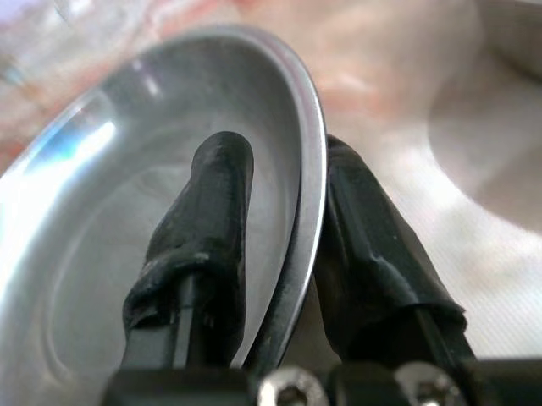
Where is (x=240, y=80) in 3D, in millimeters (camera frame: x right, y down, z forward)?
(-12, -48, 139)

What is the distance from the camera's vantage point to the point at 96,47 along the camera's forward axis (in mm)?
354

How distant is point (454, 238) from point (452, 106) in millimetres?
52

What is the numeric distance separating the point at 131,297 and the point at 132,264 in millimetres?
91

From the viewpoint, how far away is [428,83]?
12.8 cm

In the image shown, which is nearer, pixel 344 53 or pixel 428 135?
pixel 428 135

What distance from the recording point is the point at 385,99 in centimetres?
13.2

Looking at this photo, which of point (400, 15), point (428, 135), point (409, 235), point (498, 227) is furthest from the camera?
point (400, 15)

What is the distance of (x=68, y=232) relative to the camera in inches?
7.19

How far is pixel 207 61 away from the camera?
149 mm

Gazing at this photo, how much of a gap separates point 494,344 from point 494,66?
9.6 cm

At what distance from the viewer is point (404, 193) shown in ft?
0.34

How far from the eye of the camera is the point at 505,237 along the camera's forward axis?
3.39 inches

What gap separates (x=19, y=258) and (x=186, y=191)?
0.511 feet

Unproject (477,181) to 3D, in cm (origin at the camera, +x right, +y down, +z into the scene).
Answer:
(6.0, -0.5, 9.7)

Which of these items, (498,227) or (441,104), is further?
(441,104)

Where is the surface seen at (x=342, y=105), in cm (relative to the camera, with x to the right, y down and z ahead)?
(3.0, -3.8, 13.9)

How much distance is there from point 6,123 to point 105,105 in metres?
0.20

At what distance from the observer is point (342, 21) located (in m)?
0.18

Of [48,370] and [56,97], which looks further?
[56,97]

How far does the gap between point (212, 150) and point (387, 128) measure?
7.2 centimetres

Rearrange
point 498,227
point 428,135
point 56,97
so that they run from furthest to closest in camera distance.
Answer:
point 56,97 → point 428,135 → point 498,227

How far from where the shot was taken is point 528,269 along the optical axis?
0.08 m
